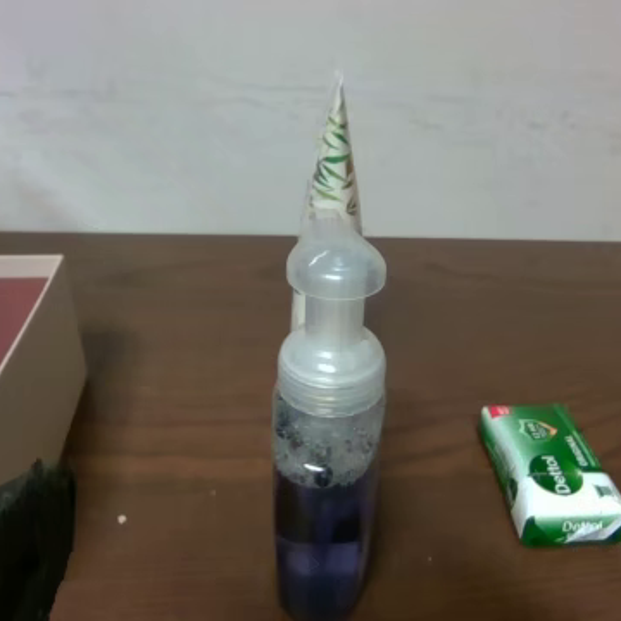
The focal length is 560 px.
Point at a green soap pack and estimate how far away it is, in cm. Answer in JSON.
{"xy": [566, 502], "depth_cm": 28.1}
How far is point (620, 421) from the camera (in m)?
0.38
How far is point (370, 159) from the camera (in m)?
0.58
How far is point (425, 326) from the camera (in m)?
0.47
